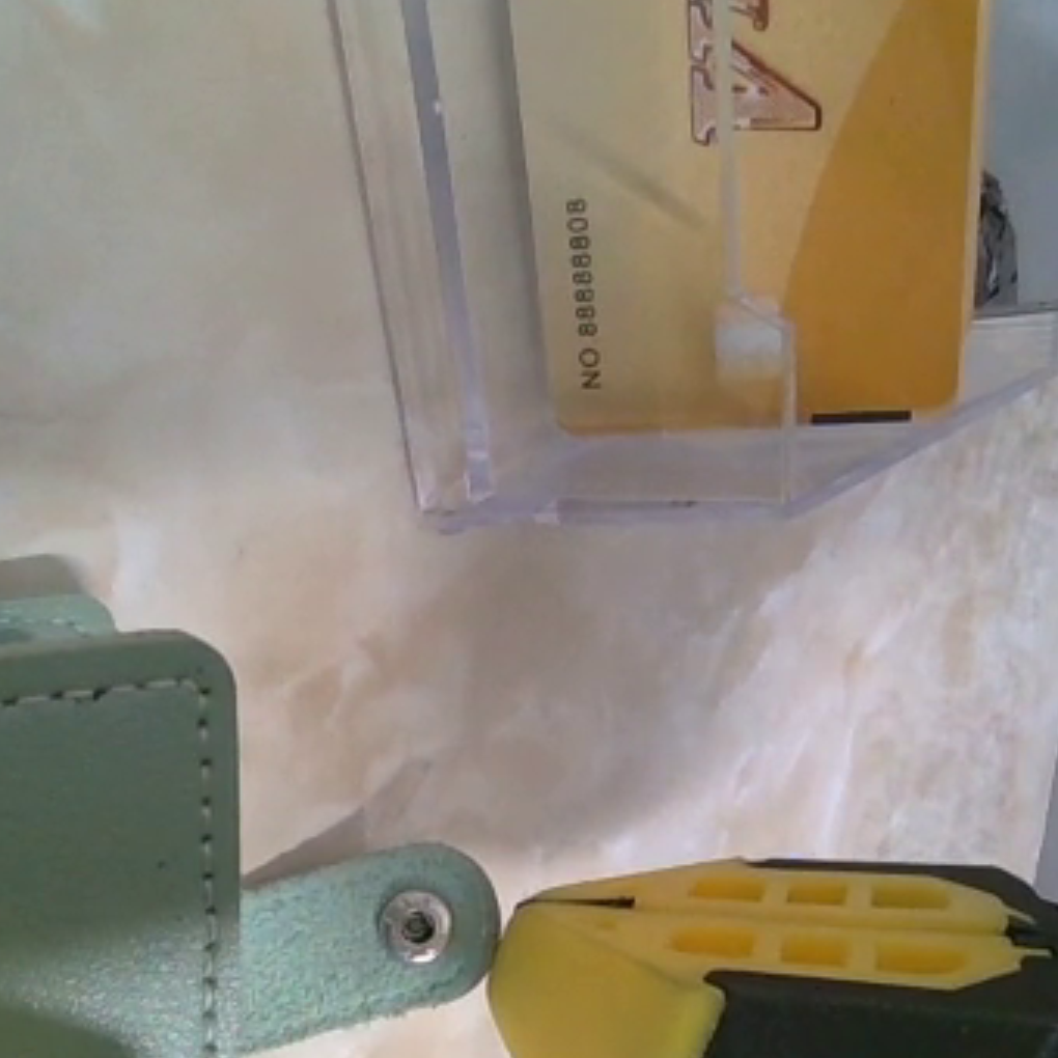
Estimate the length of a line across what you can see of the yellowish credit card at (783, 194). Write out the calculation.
True span ~ 5.5 cm
Edges: (530, 194), (978, 194)
Span in pixels = 978 - 530 = 448 px
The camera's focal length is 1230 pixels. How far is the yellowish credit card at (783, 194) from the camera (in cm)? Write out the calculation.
Distance = focal length * true span / span in pixels = 1230 * 5.5 / 448 = 15.1 cm
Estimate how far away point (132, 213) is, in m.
0.123
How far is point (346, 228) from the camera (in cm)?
14.5
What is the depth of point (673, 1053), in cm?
13.2
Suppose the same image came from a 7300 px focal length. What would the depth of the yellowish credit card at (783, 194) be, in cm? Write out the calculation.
Distance = focal length * true span / span in pixels = 7300 * 5.5 / 448 = 89.6 cm
